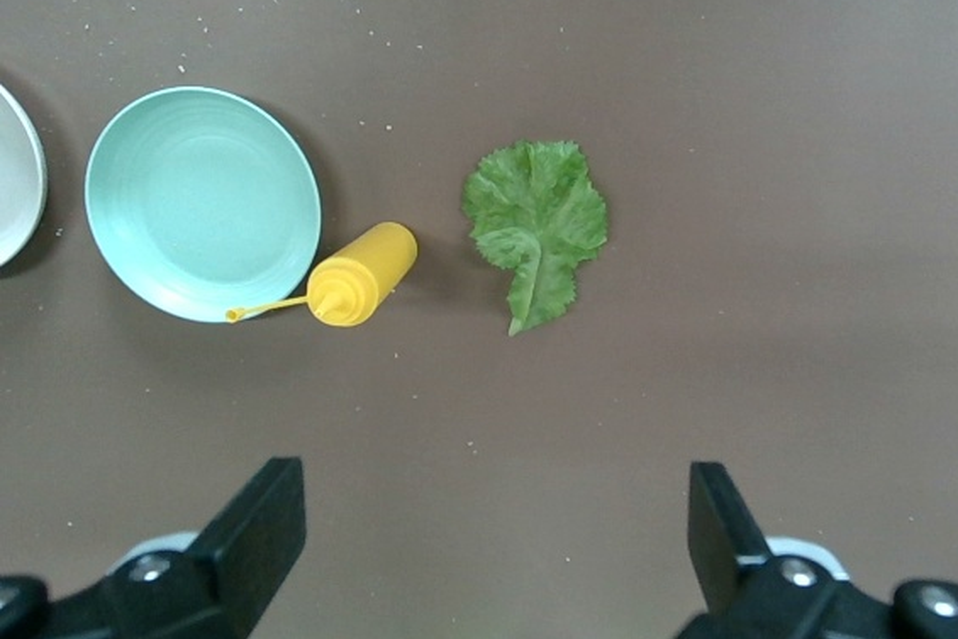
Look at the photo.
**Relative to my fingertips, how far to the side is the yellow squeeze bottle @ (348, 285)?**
0.114 metres left.

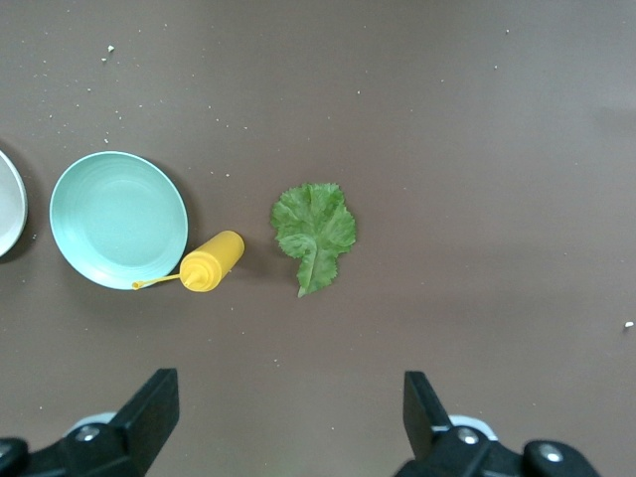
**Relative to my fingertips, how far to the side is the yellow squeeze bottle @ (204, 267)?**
0.114 metres left.

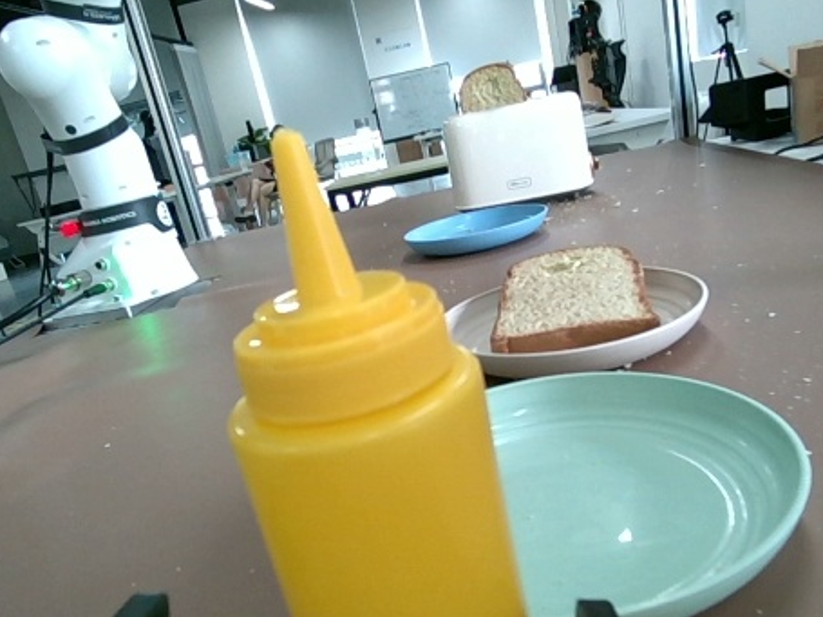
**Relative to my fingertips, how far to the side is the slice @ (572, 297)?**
0.123 metres right.

